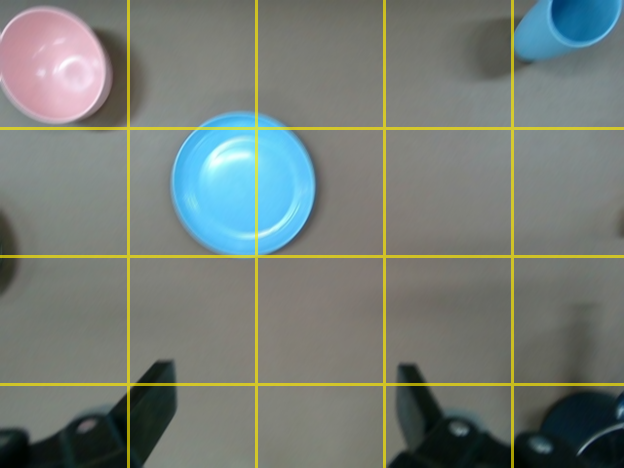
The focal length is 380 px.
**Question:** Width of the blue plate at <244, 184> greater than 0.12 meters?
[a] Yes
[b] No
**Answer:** a

